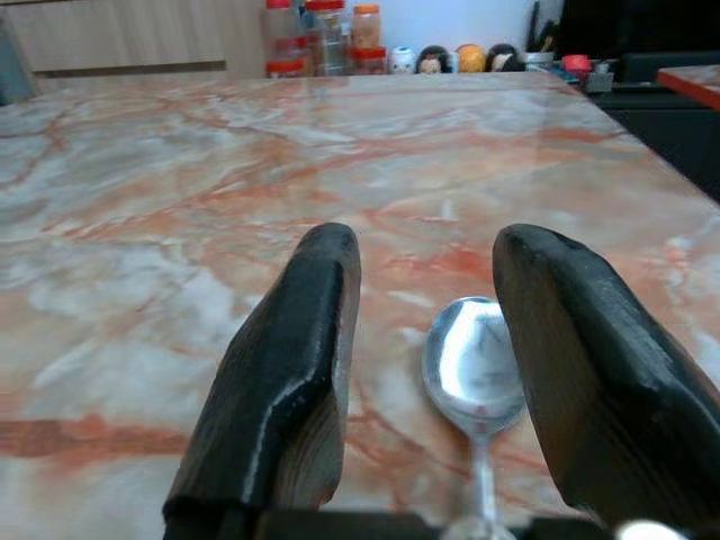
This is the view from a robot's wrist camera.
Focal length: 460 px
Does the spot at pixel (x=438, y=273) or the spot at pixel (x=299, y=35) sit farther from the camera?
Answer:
the spot at pixel (x=299, y=35)
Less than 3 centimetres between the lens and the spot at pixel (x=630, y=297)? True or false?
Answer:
false
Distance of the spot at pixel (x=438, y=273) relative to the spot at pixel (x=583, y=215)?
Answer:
roughly 11.7 centimetres
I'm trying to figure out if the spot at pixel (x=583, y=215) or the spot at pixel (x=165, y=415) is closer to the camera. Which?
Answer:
the spot at pixel (x=165, y=415)
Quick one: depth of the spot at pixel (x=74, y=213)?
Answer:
roughly 33.4 centimetres
